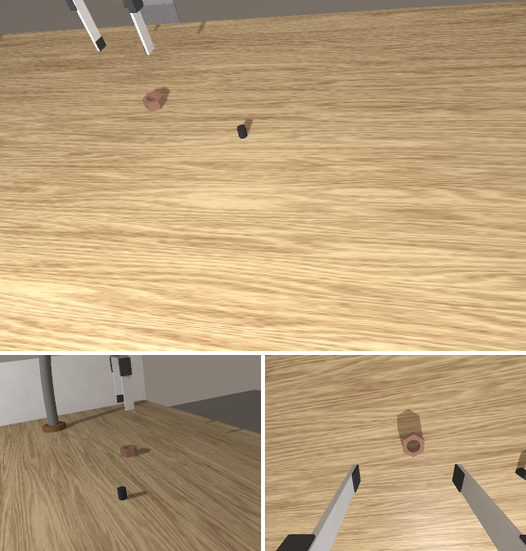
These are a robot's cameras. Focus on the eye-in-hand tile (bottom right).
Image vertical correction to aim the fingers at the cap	down
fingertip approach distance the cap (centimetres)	10.5
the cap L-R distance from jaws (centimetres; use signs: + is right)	+23.6
